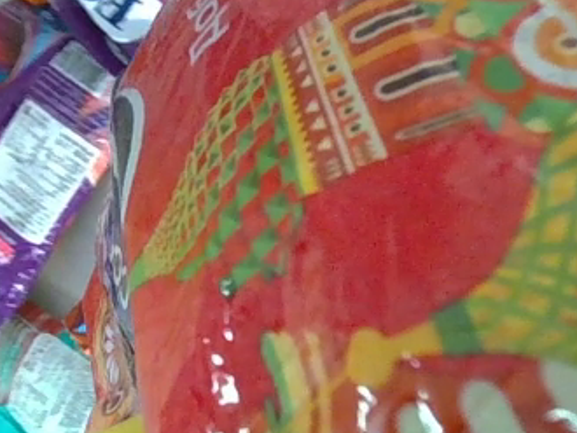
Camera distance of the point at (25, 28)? approximately 35.1 centimetres
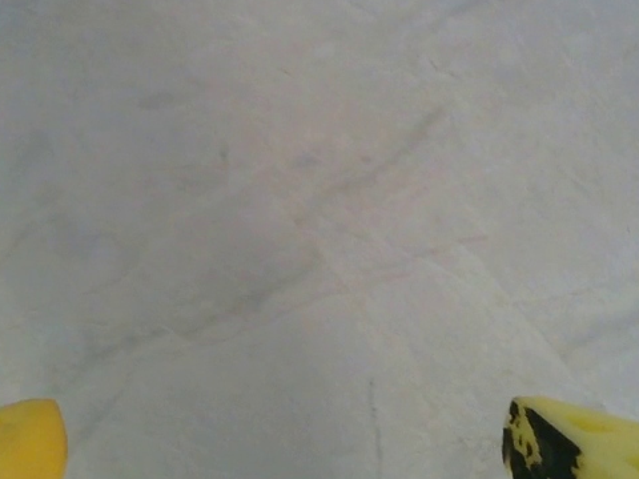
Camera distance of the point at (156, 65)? approximately 34.3 centimetres
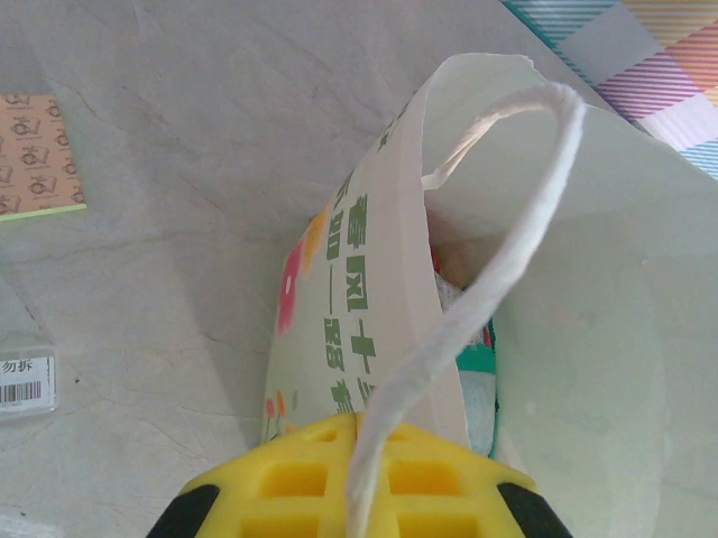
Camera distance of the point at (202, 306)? approximately 33.0 centimetres
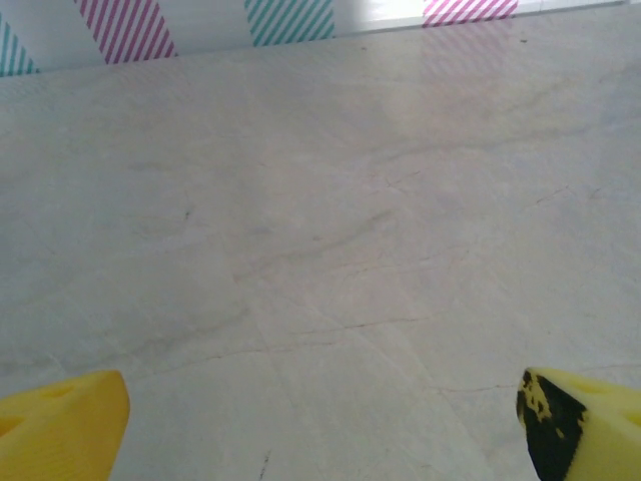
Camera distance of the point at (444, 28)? approximately 37.0 centimetres
